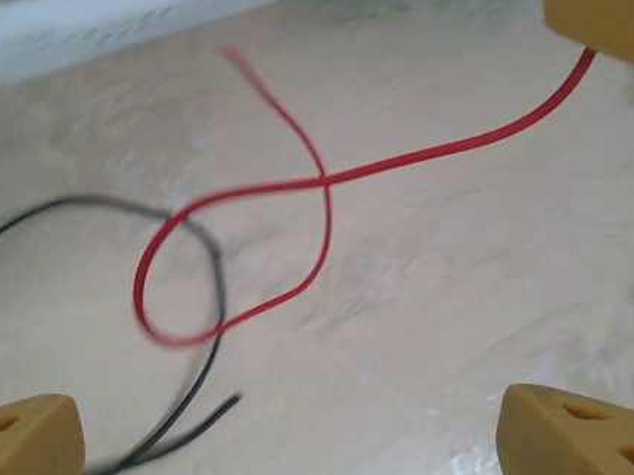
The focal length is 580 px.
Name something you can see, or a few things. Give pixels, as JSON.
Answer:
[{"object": "black cable", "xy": [58, 202]}, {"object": "red cable", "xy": [323, 179]}]

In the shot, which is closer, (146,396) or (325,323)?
(146,396)

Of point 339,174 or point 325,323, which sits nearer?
point 325,323

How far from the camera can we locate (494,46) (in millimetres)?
419

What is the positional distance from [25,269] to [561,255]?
1.058 feet

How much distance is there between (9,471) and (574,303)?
37.0cm

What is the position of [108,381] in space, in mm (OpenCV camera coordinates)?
(-101, 69, 274)

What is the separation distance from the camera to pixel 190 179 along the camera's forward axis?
0.314 m

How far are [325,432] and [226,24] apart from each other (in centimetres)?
24.5

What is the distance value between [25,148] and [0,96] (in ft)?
0.106

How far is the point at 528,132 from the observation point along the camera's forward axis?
407 mm

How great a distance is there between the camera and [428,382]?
1.087ft

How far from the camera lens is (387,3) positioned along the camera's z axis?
396 millimetres

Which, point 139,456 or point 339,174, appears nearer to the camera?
point 139,456

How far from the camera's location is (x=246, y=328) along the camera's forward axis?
0.304 metres

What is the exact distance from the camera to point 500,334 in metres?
0.355

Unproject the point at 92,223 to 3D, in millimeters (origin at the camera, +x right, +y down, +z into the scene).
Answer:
(-116, -7, 290)

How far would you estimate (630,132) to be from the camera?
44.1 cm
